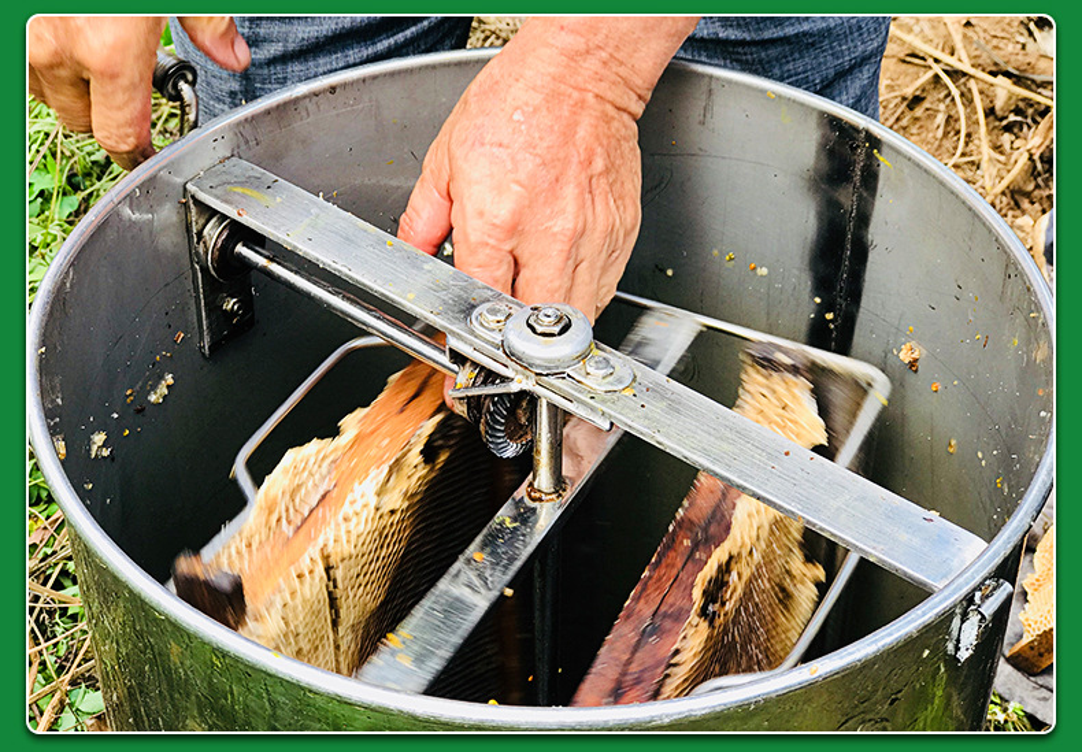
From the camera's point of view, is the metal shaft at (548, 449) or the denim jeans at (385, 39) farther away? Reply in plain English.
Answer:
Measured from the camera, the farther of the denim jeans at (385, 39) and the metal shaft at (548, 449) is the denim jeans.
depth of the metal washer at (548, 345)
Reply in plain English.
Answer:
The camera sees the metal washer at (548, 345) at a depth of 0.738 m.
Please compute the straight-line distance between the metal washer at (548, 345) and the metal shaft at (548, 449). Reply in plain English.
Answer:
distance from the metal washer at (548, 345) to the metal shaft at (548, 449) is roughly 0.066 m
Could you estimate how far the metal support bracket at (626, 410) is from the camera? Reply in plain English.
Answer:
In camera coordinates, the metal support bracket at (626, 410) has a depth of 0.730 m.
